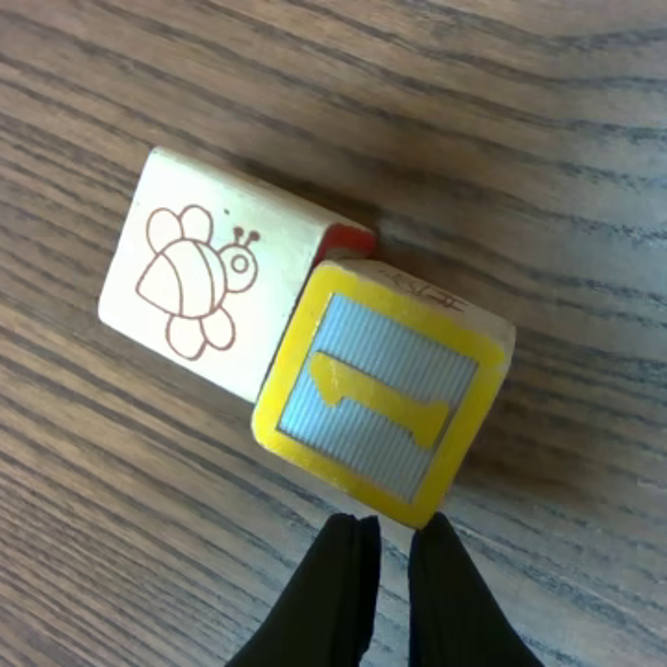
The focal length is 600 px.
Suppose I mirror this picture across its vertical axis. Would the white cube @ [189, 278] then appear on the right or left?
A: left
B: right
B: right
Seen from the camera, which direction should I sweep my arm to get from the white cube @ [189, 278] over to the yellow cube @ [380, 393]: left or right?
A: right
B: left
A: right
